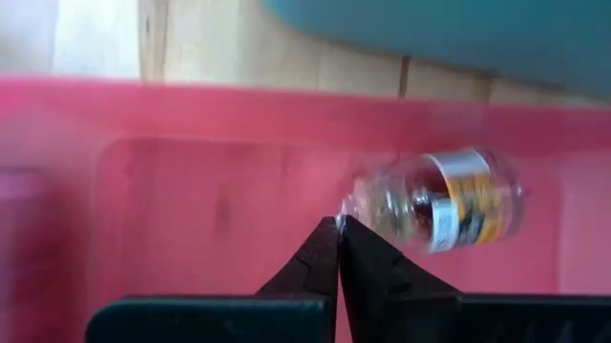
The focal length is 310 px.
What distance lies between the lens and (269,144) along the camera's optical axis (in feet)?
0.495

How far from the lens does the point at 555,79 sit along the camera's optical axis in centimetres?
15.1

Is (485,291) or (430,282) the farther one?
(485,291)

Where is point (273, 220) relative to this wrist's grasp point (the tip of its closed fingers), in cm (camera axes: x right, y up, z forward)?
(-2.7, -0.3, 4.2)

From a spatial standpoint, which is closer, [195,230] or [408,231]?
[408,231]

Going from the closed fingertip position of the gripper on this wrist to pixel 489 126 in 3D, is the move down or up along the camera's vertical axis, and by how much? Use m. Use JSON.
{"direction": "up", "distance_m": 0.041}

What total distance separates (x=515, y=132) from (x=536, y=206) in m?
0.039

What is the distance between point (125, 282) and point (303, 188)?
0.098m

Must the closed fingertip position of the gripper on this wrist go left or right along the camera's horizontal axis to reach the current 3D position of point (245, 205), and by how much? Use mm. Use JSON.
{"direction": "left", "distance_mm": 41}

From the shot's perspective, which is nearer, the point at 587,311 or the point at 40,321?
the point at 587,311

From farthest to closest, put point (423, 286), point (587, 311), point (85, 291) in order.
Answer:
1. point (85, 291)
2. point (423, 286)
3. point (587, 311)

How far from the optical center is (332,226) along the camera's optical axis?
3.78 inches

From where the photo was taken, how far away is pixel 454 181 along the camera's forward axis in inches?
4.46

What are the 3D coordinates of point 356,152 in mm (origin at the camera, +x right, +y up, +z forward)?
(23, 10, 150)

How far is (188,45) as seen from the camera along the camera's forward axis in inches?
5.96

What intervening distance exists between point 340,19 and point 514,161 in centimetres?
10.9

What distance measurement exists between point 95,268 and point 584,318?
0.581 ft

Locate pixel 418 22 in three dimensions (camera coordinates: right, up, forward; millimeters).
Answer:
(54, 74, 150)

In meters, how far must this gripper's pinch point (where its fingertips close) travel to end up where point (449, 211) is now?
0.041

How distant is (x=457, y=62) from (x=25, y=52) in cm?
21.1

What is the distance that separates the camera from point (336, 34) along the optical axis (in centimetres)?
14.7

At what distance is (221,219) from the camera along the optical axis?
15.1 cm

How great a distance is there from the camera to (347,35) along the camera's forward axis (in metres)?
0.147

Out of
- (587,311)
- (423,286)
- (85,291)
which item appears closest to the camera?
(587,311)

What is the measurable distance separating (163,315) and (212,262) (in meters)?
0.123

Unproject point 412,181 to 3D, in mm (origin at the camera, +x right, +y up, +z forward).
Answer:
(41, -3, 120)

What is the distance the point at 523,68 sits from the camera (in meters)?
0.150
